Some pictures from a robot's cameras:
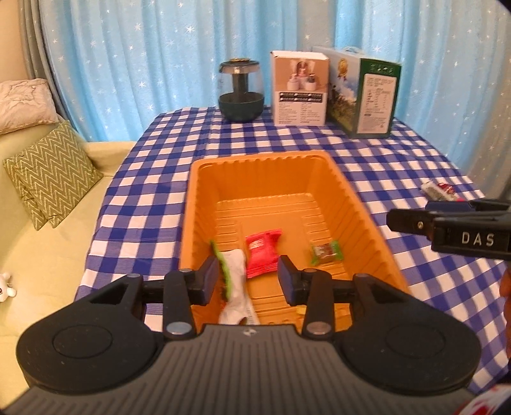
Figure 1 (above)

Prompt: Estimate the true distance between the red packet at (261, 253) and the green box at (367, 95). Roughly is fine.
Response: 43 cm

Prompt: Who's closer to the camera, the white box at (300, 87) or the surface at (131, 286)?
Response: The surface at (131, 286)

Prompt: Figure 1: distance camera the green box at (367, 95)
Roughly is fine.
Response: 46 cm

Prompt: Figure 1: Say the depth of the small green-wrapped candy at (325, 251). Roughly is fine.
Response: 28 cm

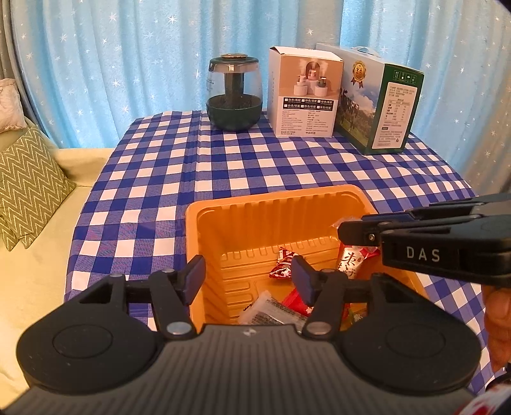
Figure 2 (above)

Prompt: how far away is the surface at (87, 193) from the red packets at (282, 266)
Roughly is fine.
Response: 95 cm

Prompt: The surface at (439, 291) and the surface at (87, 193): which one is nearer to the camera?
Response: The surface at (439, 291)

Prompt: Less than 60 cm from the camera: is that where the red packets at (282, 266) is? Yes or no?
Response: Yes

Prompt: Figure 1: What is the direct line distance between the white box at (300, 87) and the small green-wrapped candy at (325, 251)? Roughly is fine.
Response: 42 cm

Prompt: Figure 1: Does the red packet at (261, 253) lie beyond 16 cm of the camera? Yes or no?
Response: Yes

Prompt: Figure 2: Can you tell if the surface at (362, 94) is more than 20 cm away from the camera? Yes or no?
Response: Yes

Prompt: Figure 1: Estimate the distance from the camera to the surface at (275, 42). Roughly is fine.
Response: 74 cm

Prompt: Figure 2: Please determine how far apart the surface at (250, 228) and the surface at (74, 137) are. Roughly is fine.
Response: 110 cm

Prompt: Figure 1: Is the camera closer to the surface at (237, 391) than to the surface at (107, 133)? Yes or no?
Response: Yes

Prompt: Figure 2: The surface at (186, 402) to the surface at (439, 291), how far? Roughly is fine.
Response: 34 cm

